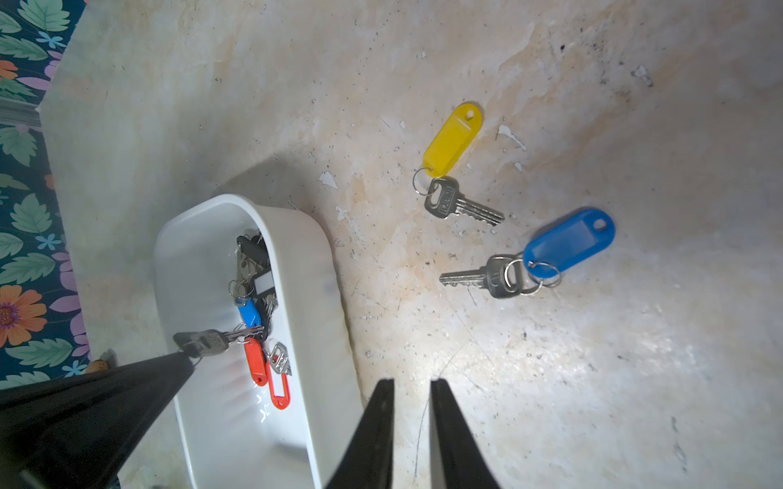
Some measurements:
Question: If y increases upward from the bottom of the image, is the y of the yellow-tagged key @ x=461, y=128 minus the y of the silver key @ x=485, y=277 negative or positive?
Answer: positive

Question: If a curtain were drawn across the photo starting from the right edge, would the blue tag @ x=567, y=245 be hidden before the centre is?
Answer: yes

